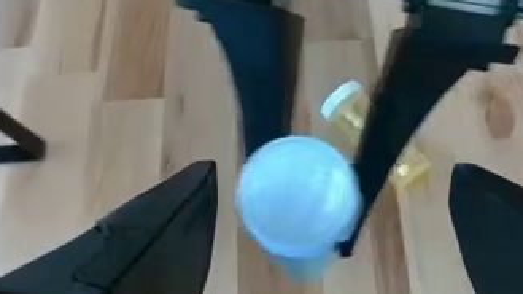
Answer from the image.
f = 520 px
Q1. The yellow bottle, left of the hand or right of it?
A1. Right.

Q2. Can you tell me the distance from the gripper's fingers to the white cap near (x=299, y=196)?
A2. 1.0 centimetres.

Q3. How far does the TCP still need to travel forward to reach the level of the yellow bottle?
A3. 16.8 centimetres.

